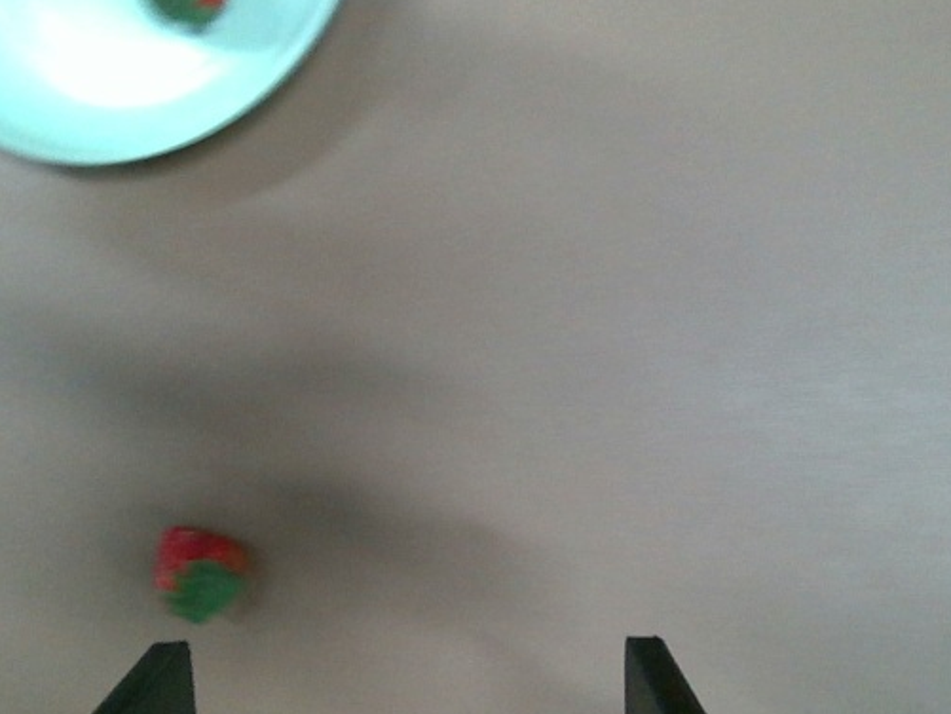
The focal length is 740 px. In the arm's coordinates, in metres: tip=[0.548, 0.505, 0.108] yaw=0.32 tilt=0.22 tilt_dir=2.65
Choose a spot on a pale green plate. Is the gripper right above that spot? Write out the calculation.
Pale green plate: pixel (38, 57)
Spot straight below the gripper: (472, 555)
Error right in the picture ≈ -0.169 m
Error up in the picture ≈ 0.196 m
Picture right, in the arm's axes = (cos(yaw), sin(yaw)) = (cos(0.32), sin(0.32)) = (0.949, 0.315)
Picture up, in the arm's axes = (-sin(yaw), cos(yaw)) = (-0.315, 0.949)
Move = error right × picture right + error up × picture up = -0.169 × (0.949, 0.315) + 0.196 × (-0.315, 0.949) = (-0.222, 0.133) m
Goal = tip + move = (0.548, 0.505) + (-0.222, 0.133) = (0.326, 0.638) m
Length of the move = √((-0.222)² + 0.133²) = 0.259 m
Lined up (within 0.02 m)? 0.259 ≥ 0.02, so no
